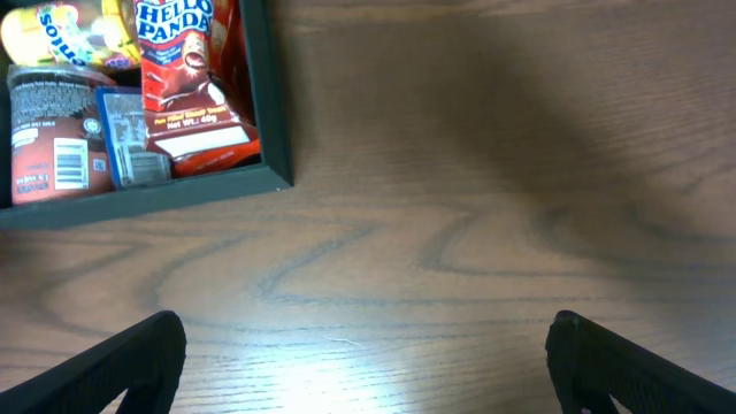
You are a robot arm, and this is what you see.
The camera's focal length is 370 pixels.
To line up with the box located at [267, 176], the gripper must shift left.
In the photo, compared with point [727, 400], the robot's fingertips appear higher.
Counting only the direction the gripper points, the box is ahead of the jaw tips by 17.5 centimetres.
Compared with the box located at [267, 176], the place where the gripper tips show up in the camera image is lower.
